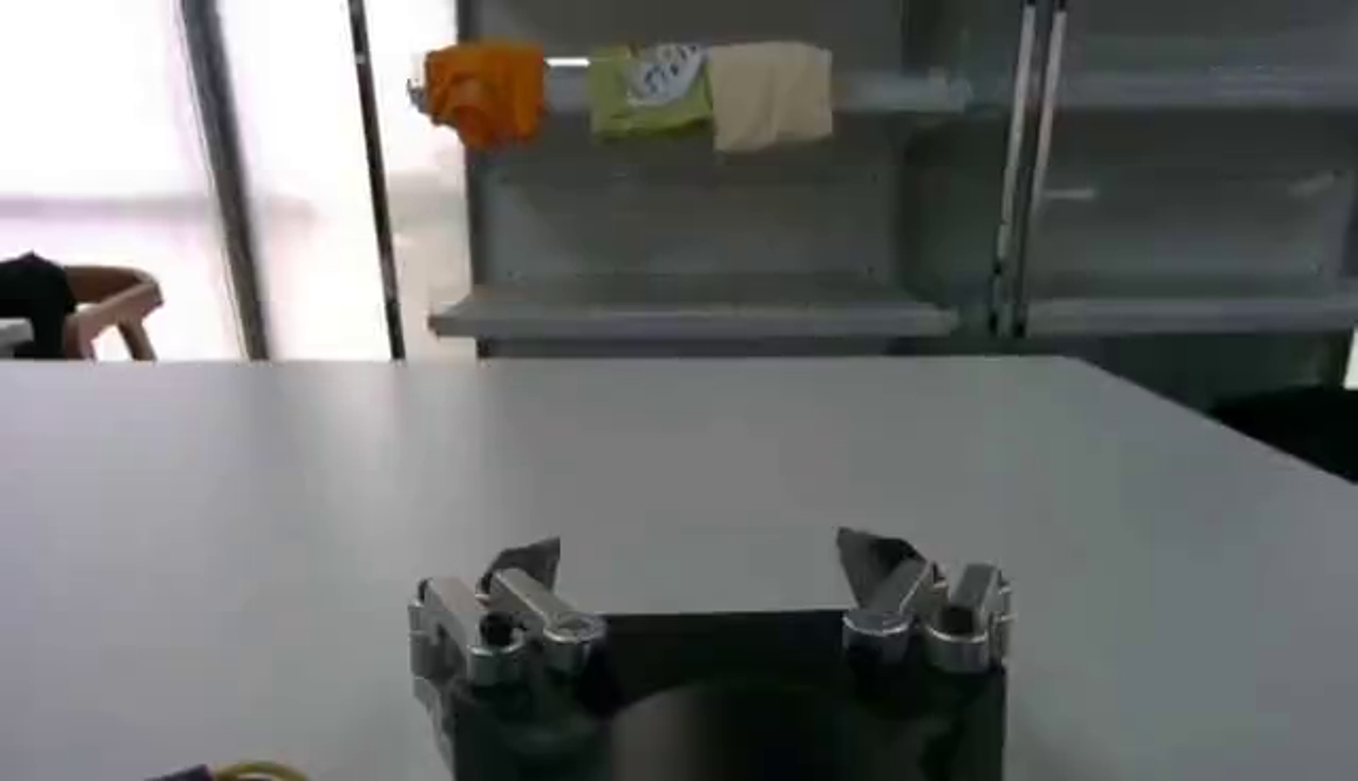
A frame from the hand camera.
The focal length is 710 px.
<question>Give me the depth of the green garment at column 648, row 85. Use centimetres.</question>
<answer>roughly 108.9 centimetres</answer>
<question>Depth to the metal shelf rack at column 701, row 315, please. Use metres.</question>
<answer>roughly 1.189 metres</answer>
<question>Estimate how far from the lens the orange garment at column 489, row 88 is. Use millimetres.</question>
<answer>roughly 1080 millimetres</answer>
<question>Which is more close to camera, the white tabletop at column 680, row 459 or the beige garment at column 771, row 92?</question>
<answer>the white tabletop</answer>
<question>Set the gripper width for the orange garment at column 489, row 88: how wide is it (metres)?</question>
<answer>roughly 0.184 metres</answer>
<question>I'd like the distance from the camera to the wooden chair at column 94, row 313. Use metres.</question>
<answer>roughly 1.348 metres</answer>
